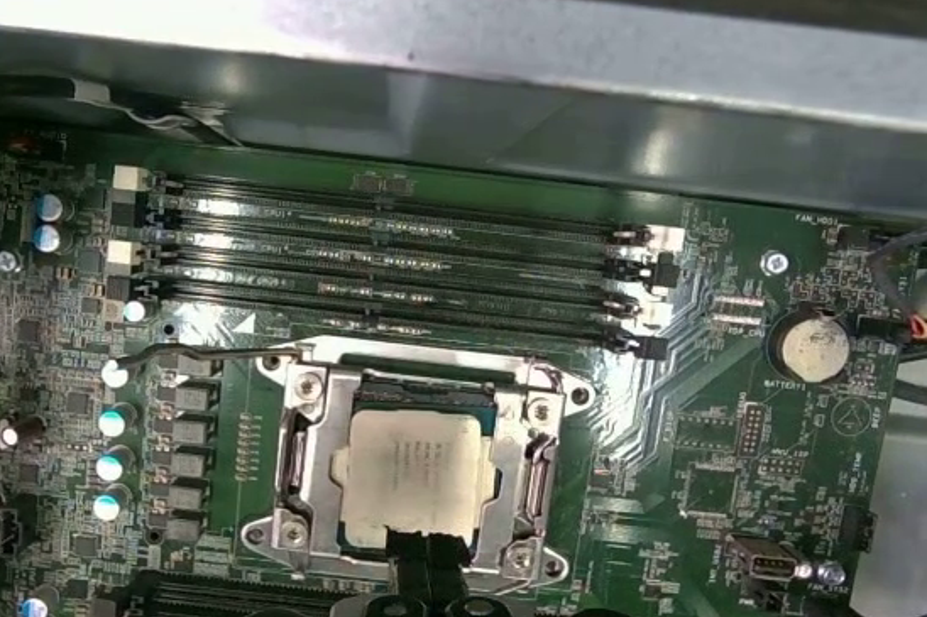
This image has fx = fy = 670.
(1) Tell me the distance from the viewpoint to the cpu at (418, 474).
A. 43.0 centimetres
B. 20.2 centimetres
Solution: B.
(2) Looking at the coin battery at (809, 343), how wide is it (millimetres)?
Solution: 23 millimetres
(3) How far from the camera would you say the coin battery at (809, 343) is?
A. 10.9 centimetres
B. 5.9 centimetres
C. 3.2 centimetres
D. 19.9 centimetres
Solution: D.
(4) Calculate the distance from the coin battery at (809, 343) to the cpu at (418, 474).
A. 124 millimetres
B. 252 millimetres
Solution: A.
